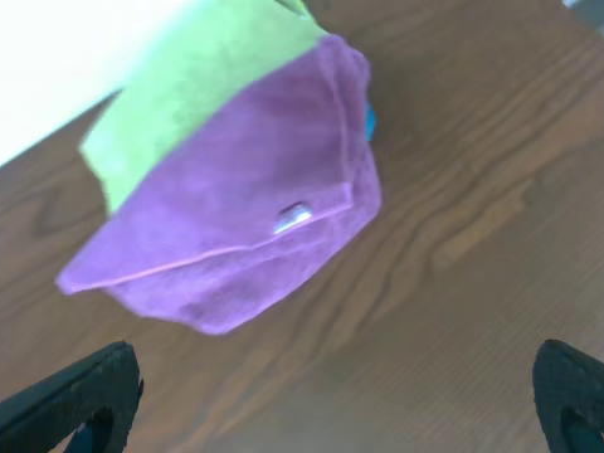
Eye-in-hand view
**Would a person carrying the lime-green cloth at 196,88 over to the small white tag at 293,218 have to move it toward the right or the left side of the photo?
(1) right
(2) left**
(1) right

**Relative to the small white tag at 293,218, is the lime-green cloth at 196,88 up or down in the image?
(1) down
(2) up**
(2) up

